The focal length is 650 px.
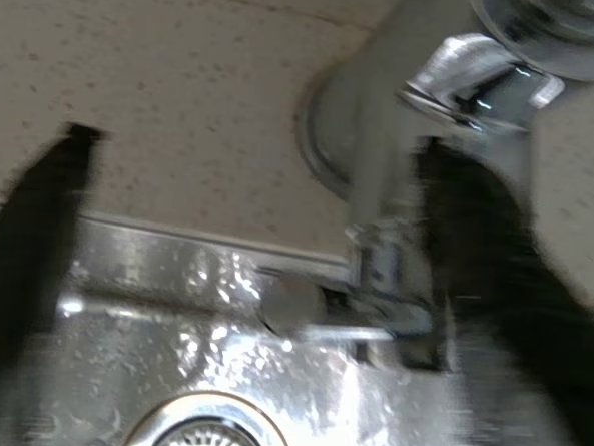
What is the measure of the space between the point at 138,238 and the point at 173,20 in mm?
79

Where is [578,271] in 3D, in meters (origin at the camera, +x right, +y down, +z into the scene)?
(0.102, 0.018, 0.264)

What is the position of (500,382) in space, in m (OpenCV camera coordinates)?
(0.027, 0.022, 0.096)

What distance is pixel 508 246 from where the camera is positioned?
108 mm

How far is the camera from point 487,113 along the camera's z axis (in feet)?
0.495

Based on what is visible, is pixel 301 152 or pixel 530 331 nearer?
pixel 530 331

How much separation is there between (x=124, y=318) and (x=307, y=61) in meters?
0.233

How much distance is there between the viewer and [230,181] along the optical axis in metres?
0.229

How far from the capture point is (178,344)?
413mm

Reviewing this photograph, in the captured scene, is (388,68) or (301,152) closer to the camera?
(388,68)

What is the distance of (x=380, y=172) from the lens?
0.537 feet

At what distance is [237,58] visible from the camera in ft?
0.764

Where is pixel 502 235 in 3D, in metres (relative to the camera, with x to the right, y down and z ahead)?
(0.032, 0.002, 0.110)

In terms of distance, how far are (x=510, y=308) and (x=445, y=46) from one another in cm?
6.7

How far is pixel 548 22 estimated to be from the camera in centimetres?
13.2

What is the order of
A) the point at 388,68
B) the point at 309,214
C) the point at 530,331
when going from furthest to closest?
the point at 309,214 → the point at 388,68 → the point at 530,331

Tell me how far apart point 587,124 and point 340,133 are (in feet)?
0.362

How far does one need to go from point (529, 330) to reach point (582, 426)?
15mm

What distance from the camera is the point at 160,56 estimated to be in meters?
0.226

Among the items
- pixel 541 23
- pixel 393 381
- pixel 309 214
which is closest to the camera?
pixel 541 23

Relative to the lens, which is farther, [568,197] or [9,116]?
[568,197]

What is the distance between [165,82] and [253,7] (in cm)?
4.2

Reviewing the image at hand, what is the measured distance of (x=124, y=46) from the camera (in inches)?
8.80
